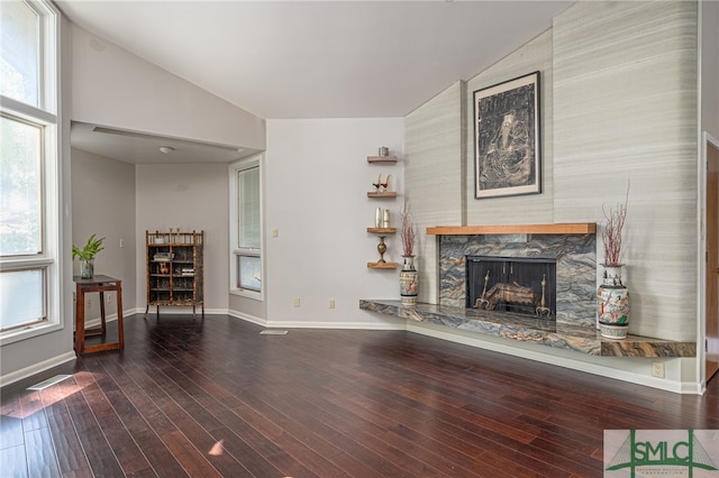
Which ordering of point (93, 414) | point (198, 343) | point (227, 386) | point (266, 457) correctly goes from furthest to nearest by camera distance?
point (198, 343), point (227, 386), point (93, 414), point (266, 457)

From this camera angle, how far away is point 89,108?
385 centimetres

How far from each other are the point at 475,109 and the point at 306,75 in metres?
1.86

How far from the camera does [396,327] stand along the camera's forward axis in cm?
500

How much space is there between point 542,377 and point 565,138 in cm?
205

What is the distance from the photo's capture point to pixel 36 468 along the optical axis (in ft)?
6.55

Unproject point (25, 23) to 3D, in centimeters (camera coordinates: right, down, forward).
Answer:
(-287, -186, 343)

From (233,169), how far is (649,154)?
515cm

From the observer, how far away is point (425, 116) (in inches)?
188

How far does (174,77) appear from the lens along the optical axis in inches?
174

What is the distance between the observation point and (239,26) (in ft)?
11.6

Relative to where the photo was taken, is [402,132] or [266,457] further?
[402,132]

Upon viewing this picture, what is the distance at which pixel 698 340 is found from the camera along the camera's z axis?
2910mm

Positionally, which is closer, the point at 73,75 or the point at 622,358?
the point at 622,358

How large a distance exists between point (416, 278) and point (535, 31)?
2.72 meters

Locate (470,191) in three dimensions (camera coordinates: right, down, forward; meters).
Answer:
(1.21, -0.52, 4.38)

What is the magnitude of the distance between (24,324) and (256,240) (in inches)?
112

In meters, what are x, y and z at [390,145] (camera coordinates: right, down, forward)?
(0.39, -1.20, 5.09)

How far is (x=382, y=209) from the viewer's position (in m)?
4.98

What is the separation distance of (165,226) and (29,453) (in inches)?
176

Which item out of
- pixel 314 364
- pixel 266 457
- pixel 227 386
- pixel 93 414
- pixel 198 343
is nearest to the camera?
pixel 266 457

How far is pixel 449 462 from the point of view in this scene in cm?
202

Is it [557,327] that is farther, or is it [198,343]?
[198,343]
